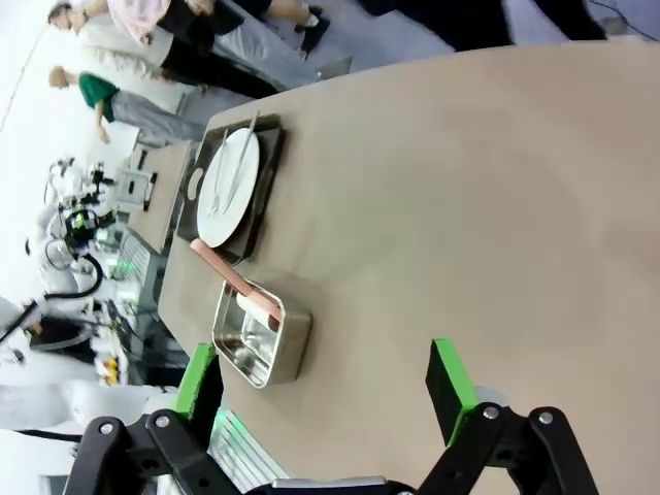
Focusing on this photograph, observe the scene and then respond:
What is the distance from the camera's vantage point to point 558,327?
0.271 m

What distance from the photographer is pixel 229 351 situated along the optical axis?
0.566 m

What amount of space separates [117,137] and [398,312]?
12.598 feet

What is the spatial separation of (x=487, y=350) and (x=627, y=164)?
21.0 cm

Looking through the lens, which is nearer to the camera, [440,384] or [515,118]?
[440,384]

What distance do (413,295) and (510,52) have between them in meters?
0.296

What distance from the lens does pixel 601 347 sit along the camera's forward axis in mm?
238

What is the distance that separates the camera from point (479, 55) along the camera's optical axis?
37.5 cm

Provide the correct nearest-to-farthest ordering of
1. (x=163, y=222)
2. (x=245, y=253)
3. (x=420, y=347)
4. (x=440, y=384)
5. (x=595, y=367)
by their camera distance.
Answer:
(x=440, y=384) → (x=595, y=367) → (x=420, y=347) → (x=245, y=253) → (x=163, y=222)

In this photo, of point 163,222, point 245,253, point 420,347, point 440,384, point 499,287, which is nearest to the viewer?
point 440,384

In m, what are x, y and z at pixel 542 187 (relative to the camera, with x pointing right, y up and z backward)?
(0.194, 0.061, -0.303)

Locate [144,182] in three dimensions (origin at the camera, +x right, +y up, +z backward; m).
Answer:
(-1.280, 0.495, -2.341)

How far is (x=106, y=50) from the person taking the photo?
1629 mm

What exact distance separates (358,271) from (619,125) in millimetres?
332

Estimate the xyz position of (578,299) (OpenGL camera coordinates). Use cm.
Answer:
(20.4, -3.8, -26.2)

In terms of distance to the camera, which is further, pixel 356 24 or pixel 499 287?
pixel 356 24

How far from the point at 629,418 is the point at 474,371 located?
15.3 cm

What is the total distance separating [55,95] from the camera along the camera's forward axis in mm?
2656

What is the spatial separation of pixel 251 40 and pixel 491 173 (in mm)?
1697

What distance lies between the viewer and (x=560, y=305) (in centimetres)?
27.3

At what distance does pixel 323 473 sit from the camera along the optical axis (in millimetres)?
423

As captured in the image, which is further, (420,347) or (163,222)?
(163,222)

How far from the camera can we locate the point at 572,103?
0.939ft
